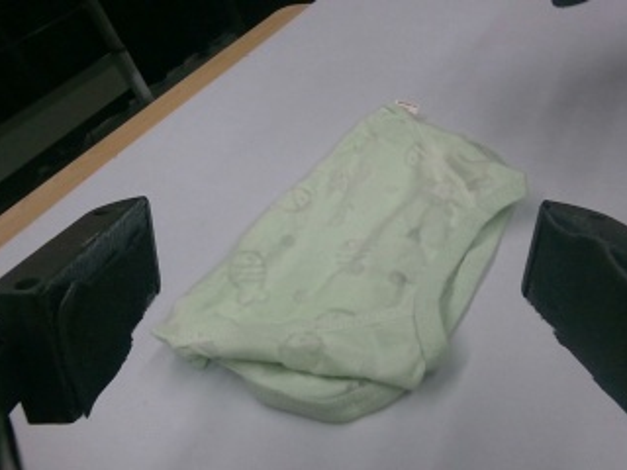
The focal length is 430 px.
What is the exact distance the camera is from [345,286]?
21.0 centimetres

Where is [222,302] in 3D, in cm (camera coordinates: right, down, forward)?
(-4.5, 3.3, 21.0)

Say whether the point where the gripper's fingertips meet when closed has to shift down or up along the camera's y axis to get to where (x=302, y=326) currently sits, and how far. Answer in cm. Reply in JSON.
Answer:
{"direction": "down", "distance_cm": 4.0}

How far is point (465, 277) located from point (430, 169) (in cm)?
7.5

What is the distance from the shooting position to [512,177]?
0.22 metres

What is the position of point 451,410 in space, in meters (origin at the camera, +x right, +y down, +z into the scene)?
(0.055, 0.070, 0.169)

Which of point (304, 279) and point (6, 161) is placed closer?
point (304, 279)

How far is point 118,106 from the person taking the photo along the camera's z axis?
5.785 ft

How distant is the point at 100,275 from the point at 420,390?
0.14 metres

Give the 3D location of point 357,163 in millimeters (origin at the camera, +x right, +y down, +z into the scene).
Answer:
(29, -47, 283)

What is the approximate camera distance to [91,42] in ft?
5.31

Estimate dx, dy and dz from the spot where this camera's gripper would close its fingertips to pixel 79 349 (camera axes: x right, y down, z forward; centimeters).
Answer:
(-4.7, 1.7, -4.3)

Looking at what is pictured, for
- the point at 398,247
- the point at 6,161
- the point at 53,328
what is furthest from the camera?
the point at 6,161

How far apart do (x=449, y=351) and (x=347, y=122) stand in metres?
0.21

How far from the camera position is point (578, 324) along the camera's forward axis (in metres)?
0.08

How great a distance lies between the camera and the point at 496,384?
17.1 cm

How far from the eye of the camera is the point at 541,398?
0.16m

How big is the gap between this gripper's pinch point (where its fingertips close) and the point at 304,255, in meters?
0.12

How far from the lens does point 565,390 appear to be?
0.16 metres

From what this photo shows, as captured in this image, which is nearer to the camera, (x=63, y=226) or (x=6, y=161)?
(x=63, y=226)

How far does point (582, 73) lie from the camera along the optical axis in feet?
1.00

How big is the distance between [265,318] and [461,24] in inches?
14.36

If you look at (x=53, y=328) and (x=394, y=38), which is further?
(x=394, y=38)

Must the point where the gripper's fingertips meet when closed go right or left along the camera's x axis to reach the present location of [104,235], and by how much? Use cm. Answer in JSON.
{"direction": "left", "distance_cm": 4.7}

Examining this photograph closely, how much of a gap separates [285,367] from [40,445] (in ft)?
0.42

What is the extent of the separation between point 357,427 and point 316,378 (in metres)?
0.03

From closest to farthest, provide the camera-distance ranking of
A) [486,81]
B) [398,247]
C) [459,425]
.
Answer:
[459,425]
[398,247]
[486,81]
